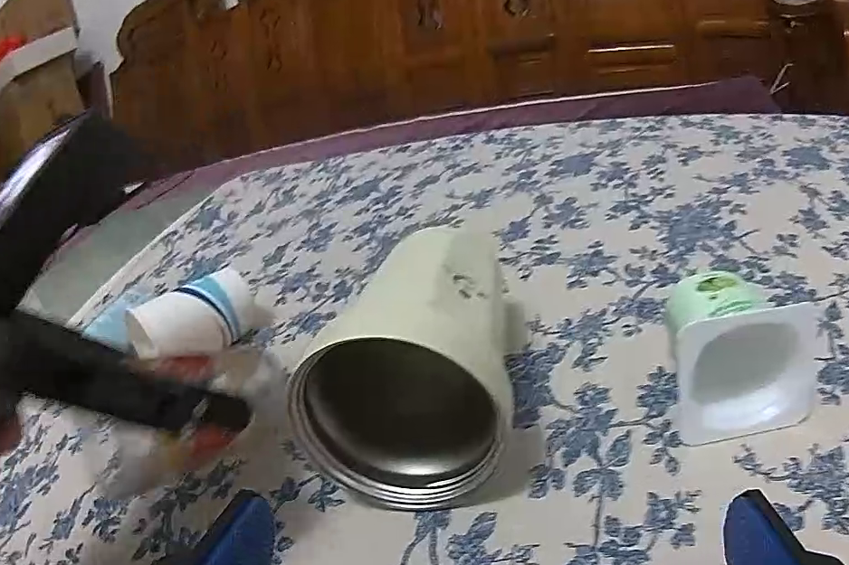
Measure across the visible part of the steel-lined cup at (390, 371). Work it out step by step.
Real size ≈ 8.3 cm
Edges: (291, 379), (503, 362)
Size in pixels = √((503 - 291)² + (379 - 362)²) = 213 px
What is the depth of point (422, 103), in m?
1.299
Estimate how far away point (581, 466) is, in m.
0.241
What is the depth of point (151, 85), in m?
1.494
